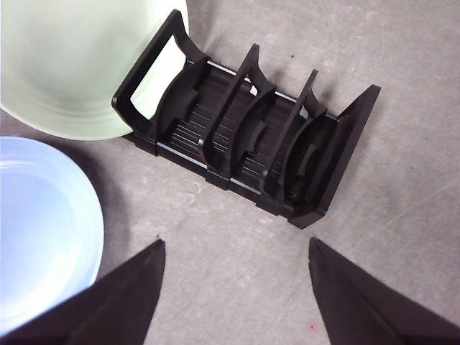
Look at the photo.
Does the blue plate seen at (36, 230) have to be pushed rightward to align with the gripper, assuming the gripper remains in place?
Answer:
yes
The blue plate seen at (36, 230) is the goal: which vertical direction on screen gets the green plate seen at (72, 65) there?
Answer:
down
Tell me: which way should the gripper move sideways to line up with the green plate seen at (72, 65), left or right?
Answer:
left
